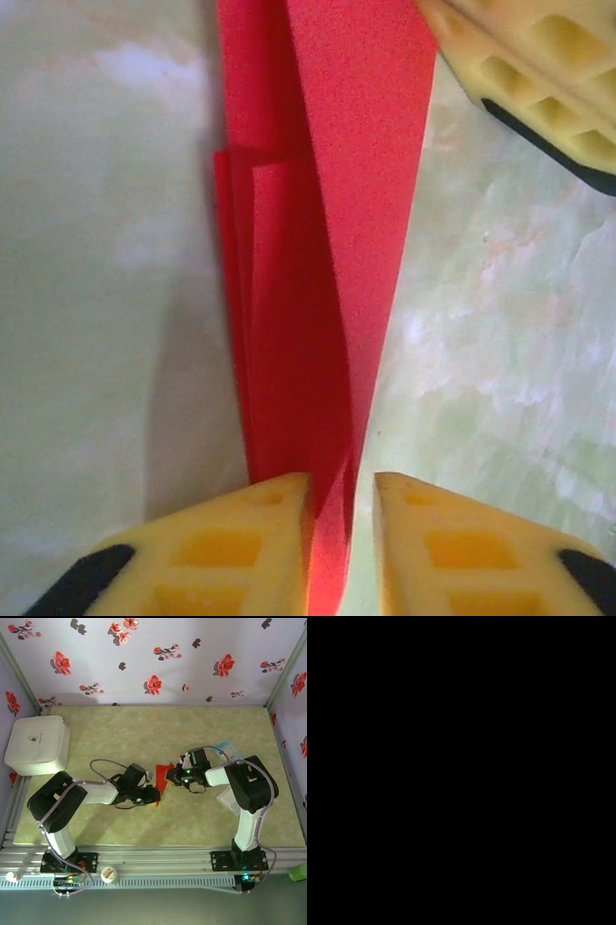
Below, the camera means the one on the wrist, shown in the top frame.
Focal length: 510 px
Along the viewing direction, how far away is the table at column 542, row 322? 15 cm
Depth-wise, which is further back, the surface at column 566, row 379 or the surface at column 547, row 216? the surface at column 566, row 379
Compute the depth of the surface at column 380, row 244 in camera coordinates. 9 cm
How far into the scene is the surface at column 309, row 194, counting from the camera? 8 cm
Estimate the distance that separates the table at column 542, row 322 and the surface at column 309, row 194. 11 cm
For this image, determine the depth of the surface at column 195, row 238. 7 cm
